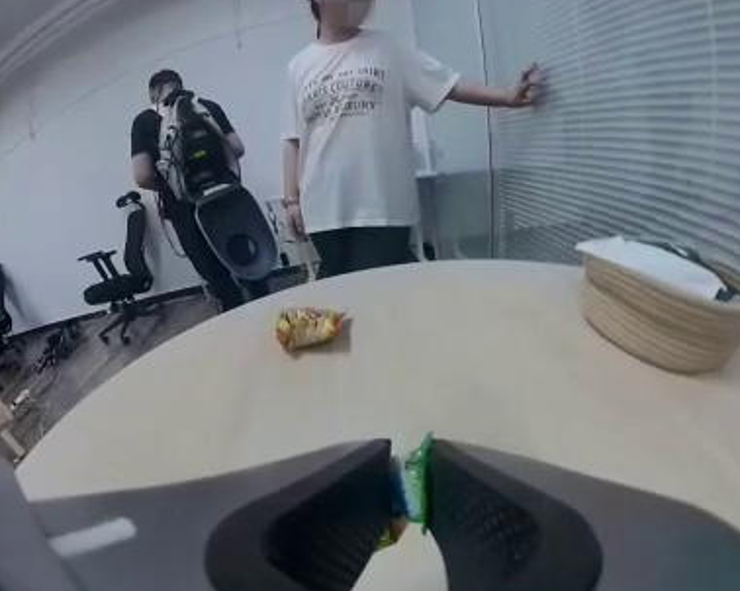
<question>How far off is the surface at (641, 169) from whoever took this picture? Roughly is fine.</question>
<answer>43 centimetres</answer>
<question>what is distance of the surface at (535, 298) to the camera
Roughly is fine.</question>
<answer>37 centimetres</answer>
<question>Of the surface at (423, 384) and the surface at (353, 509), which one is farther from the camera?</question>
<answer>The surface at (423, 384)</answer>
